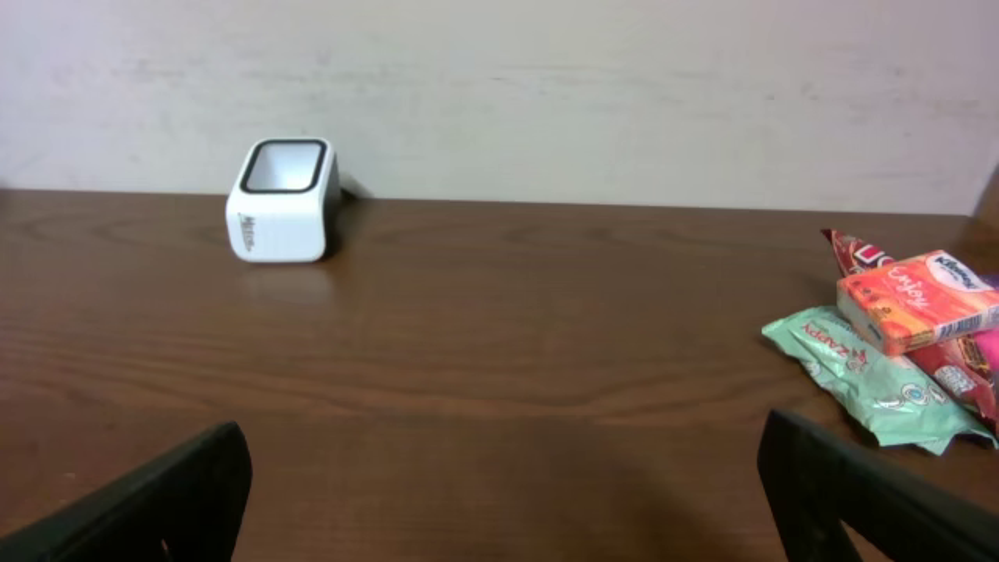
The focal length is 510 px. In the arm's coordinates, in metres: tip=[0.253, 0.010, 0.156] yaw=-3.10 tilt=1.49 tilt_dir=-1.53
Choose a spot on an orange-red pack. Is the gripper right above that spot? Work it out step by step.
Orange-red pack: pixel (915, 300)
Where the gripper would land: below the image
Error right in the image ≈ 0.267 m
Error up in the image ≈ 0.208 m
Image right, in the arm's axes = (cos(yaw), sin(yaw)) = (cos(-3.10), sin(-3.10)) = (-0.999, -0.042)
Image up, in the arm's axes = (-sin(yaw), cos(yaw)) = (0.042, -0.999)
Move = error right × image right + error up × image up = 0.267 × (-0.999, -0.042) + 0.208 × (0.042, -0.999) = (-0.258, -0.219) m
Target = tip + move = (0.253, 0.010) + (-0.258, -0.219) = (-0.005, -0.209) m
Length of the move = √((-0.258)² + (-0.219)²) = 0.338 m
Lined up (within 0.02 m)? 0.338 ≥ 0.02, so no
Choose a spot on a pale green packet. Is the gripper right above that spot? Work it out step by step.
Pale green packet: pixel (857, 372)
Where the gripper would land: below the image
Error right in the image ≈ 0.235 m
Error up in the image ≈ 0.190 m
Image right, in the arm's axes = (cos(yaw), sin(yaw)) = (cos(-3.10), sin(-3.10)) = (-0.999, -0.042)
Image up, in the arm's axes = (-sin(yaw), cos(yaw)) = (0.042, -0.999)
Move = error right × image right + error up × image up = 0.235 × (-0.999, -0.042) + 0.190 × (0.042, -0.999) = (-0.227, -0.200) m
Target = tip + move = (0.253, 0.010) + (-0.227, -0.200) = (0.026, -0.190) m
Length of the move = √((-0.227)² + (-0.200)²) = 0.303 m
Lined up (within 0.02 m)? 0.303 ≥ 0.02, so no
